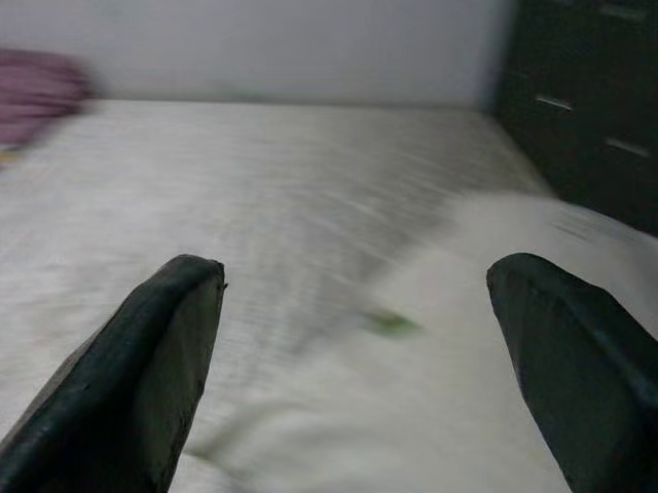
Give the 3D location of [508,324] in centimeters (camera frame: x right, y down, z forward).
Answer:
(4.2, 1.9, 9.8)

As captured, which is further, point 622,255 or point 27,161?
point 27,161

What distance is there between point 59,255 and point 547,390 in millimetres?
803

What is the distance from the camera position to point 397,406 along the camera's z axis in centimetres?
34.0

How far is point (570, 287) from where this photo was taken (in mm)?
79

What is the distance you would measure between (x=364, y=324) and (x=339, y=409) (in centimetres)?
10.3

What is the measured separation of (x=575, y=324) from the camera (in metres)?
0.07

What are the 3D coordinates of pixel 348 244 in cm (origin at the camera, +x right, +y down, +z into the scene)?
(3.5, 0.1, 74.3)

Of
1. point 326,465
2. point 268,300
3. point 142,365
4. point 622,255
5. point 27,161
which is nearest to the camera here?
point 142,365

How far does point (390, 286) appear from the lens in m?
0.49

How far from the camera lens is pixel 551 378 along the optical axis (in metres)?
0.08

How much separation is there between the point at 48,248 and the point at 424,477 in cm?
71.5

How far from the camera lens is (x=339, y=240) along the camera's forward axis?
2.473 feet

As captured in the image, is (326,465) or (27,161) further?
(27,161)

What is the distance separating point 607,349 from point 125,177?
1.00 m

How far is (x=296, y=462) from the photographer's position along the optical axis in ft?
1.12

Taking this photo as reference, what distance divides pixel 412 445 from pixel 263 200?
0.62 m

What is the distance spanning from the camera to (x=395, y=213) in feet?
2.71

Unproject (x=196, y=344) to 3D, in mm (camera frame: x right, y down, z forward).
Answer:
(-26, 20, 84)

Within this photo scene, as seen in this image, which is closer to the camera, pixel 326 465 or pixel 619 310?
pixel 619 310

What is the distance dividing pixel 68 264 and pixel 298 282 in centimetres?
38.4

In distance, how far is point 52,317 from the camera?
59.5cm

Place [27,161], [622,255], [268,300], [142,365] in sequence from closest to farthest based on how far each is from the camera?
[142,365]
[622,255]
[268,300]
[27,161]
